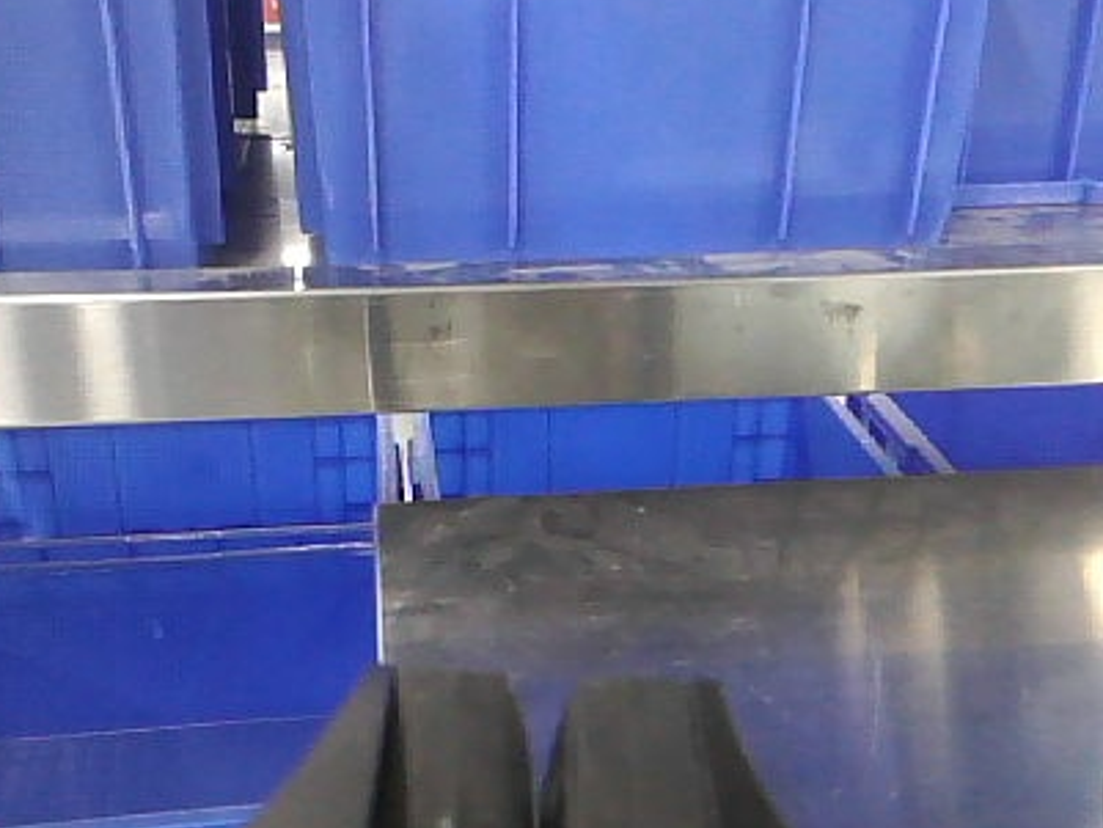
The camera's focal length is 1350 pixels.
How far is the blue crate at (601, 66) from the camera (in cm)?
62.9
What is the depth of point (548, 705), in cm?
48.3
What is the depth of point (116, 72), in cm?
58.2
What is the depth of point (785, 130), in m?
0.642
